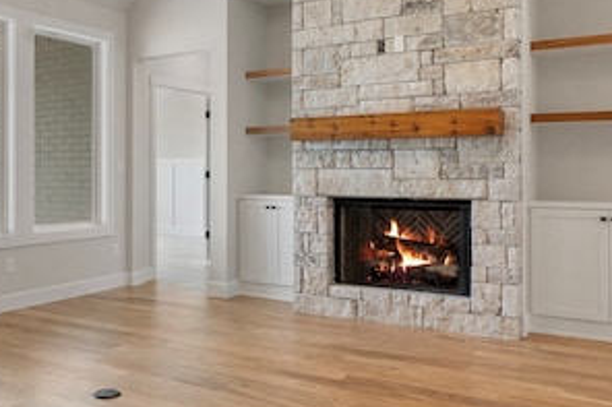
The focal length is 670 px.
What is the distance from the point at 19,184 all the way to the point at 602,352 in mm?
4447

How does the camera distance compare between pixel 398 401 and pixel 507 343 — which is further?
pixel 507 343

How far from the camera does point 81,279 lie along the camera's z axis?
596cm

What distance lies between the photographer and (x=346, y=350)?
4321mm

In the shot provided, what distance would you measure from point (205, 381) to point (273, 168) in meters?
3.21

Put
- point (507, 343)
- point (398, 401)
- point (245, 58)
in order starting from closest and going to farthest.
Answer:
point (398, 401) < point (507, 343) < point (245, 58)

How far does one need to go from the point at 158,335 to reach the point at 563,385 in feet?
8.15

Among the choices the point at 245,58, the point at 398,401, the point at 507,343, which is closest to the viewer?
the point at 398,401

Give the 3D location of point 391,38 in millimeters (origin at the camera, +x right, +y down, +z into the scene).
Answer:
(618, -1229, 5014)

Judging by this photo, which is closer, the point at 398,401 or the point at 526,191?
the point at 398,401

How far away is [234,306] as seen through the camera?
556 centimetres

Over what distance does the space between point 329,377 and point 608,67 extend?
3.15 m

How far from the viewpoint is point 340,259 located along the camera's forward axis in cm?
543

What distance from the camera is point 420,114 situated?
480cm

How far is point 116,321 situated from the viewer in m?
4.92

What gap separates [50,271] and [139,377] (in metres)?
2.46

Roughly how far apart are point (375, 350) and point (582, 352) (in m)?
1.28

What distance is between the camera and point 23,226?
541cm

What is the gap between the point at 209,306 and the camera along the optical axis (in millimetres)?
5531

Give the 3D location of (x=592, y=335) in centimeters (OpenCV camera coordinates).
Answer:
(189, 88, 477)

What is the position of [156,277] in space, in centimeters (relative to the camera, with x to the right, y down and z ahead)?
(-157, 77, 684)

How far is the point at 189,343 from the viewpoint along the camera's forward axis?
4326mm

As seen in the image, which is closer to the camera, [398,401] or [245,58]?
[398,401]
